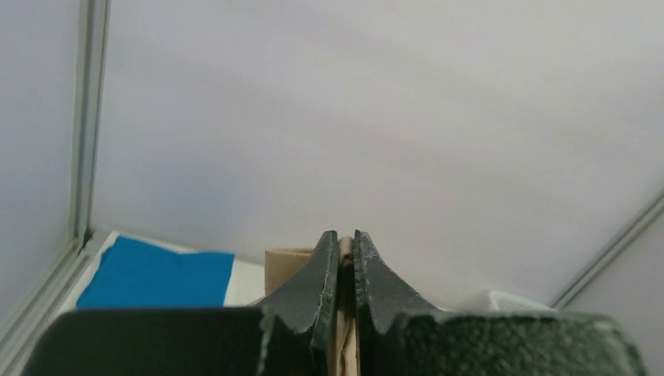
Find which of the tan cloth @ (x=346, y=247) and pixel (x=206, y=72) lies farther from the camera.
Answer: pixel (x=206, y=72)
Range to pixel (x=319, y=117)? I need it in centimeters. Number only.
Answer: 72.6
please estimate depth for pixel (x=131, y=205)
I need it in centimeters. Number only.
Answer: 82.6
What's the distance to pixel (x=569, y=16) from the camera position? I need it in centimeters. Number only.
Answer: 62.7
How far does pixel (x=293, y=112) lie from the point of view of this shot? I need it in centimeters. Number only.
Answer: 71.9
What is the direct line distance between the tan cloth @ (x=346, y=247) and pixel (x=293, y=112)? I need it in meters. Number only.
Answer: 0.620
